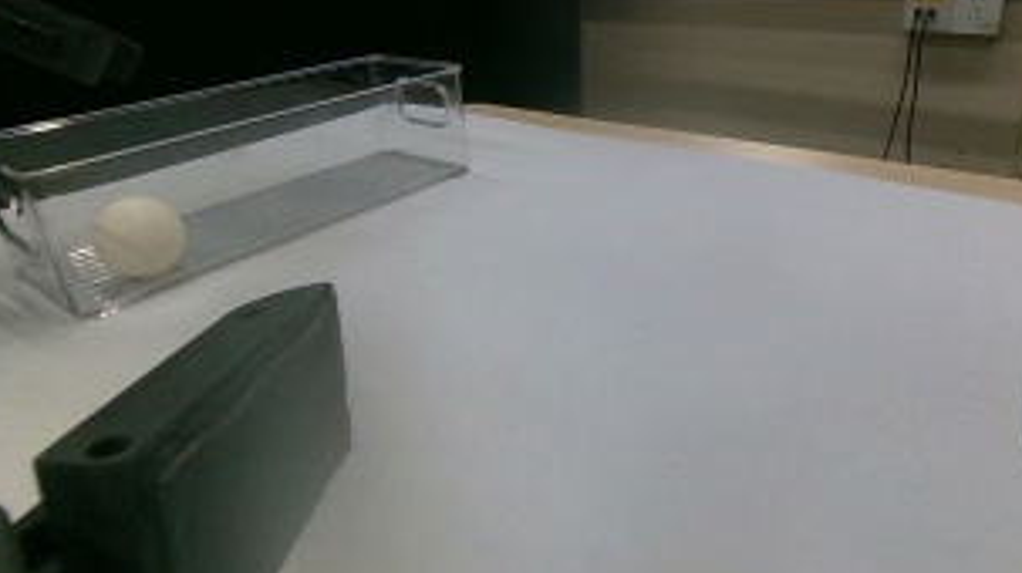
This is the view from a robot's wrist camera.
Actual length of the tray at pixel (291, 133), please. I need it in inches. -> about 10.0 inches
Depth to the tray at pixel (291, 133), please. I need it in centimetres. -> about 40.4 centimetres
